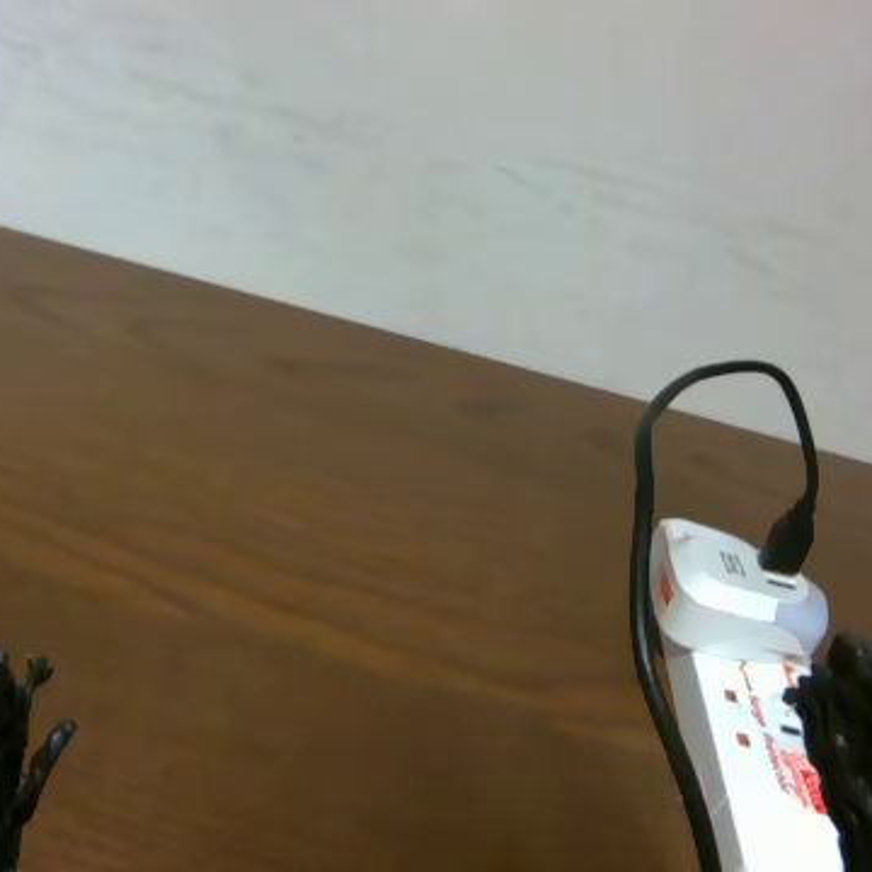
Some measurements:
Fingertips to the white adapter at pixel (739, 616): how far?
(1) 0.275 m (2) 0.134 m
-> 1
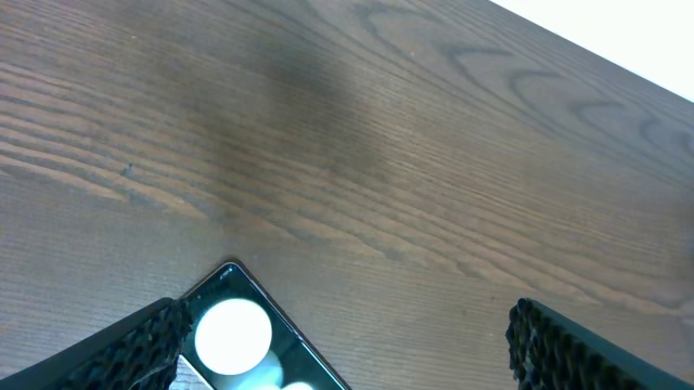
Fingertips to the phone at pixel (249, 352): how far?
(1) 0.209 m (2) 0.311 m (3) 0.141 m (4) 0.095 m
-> 1
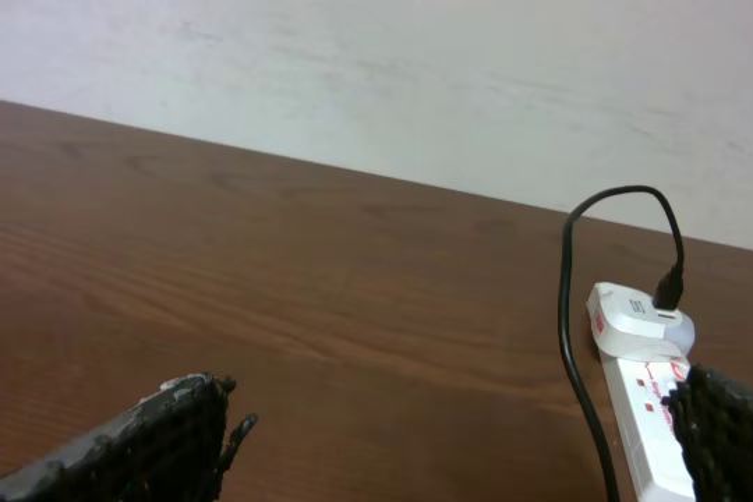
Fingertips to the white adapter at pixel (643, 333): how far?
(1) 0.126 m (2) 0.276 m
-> 2
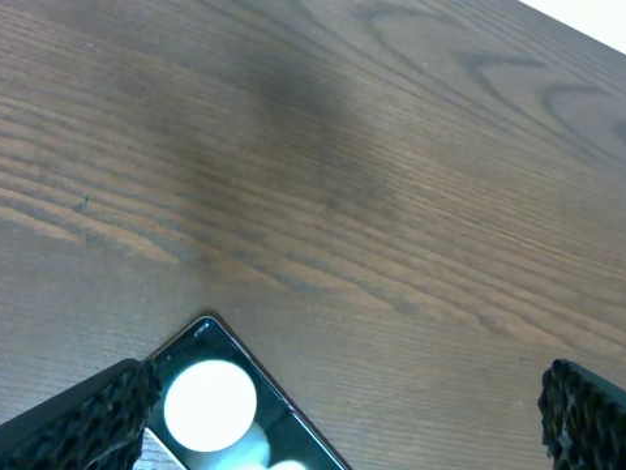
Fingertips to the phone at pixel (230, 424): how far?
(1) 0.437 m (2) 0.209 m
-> 2
